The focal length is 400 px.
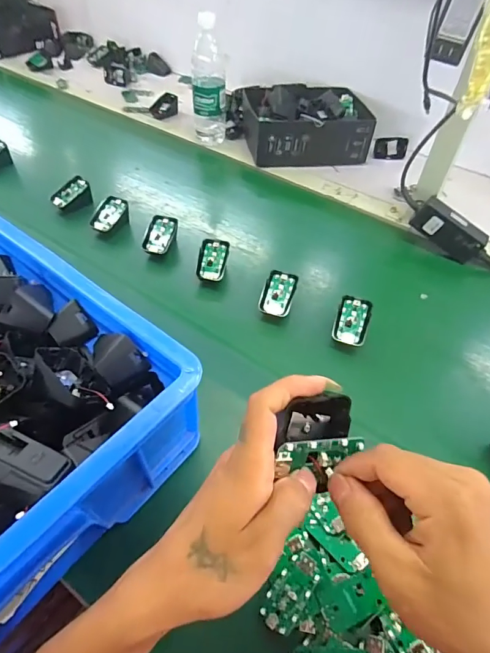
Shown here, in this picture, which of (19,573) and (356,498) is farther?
(19,573)

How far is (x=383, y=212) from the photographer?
0.74 metres

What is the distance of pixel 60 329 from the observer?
1.327ft

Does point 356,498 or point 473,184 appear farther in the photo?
point 473,184

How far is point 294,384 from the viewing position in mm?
235

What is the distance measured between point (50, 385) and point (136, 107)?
89.3cm

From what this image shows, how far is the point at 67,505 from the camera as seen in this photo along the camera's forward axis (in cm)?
28.4

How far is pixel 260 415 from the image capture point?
0.23 metres

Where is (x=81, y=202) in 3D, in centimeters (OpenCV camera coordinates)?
(-29.4, -22.4, 73.0)

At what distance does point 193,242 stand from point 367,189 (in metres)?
0.36

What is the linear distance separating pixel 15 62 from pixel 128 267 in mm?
929

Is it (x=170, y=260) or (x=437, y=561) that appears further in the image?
(x=170, y=260)

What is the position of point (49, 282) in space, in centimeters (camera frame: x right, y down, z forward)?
(-21.0, -4.8, 43.3)

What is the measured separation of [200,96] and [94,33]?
0.78 m

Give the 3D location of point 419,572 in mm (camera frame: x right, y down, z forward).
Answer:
(85, 119, 196)

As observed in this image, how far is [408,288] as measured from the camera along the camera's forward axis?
79.7cm

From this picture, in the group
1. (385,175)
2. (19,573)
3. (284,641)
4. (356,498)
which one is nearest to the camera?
(356,498)

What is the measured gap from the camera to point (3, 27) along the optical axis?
1214 mm

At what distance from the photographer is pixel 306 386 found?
0.776 ft

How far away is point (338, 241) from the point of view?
2.823 feet

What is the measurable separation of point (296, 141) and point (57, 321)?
61.2 cm

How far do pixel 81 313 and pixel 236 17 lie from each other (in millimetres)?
974

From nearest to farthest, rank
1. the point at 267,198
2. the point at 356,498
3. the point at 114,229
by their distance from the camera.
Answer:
the point at 356,498
the point at 114,229
the point at 267,198
